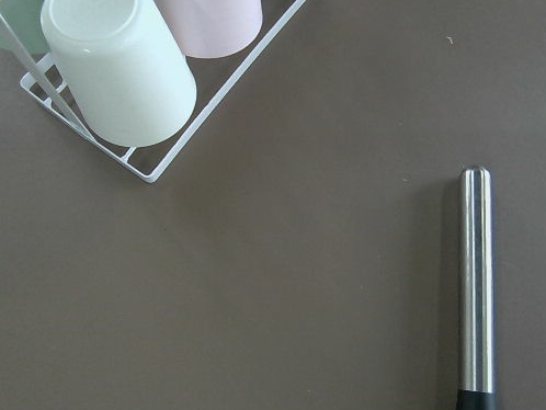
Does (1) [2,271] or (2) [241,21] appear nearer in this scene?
(2) [241,21]

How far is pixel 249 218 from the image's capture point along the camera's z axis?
0.399 meters

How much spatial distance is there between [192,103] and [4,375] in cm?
23.3

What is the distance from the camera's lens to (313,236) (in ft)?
1.306

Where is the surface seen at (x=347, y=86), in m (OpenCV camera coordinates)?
(0.063, -0.101, 0.433)

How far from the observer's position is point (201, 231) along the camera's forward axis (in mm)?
394

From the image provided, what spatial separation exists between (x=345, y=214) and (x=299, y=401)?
0.146m

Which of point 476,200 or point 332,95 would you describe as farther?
point 332,95

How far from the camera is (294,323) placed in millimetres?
380

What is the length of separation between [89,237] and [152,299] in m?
0.068

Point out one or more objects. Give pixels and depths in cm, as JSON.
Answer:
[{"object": "steel muddler", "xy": [475, 303], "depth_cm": 37.9}, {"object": "cup rack", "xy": [154, 178], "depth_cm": 39.9}]

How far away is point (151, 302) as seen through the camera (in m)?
0.378

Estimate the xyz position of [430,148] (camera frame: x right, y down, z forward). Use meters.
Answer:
(0.131, -0.047, 0.423)

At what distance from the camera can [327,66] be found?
437 millimetres

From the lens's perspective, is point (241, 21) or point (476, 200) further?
point (476, 200)

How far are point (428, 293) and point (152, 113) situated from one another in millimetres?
244

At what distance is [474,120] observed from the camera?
0.431 metres

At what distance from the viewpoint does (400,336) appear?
1.253 ft
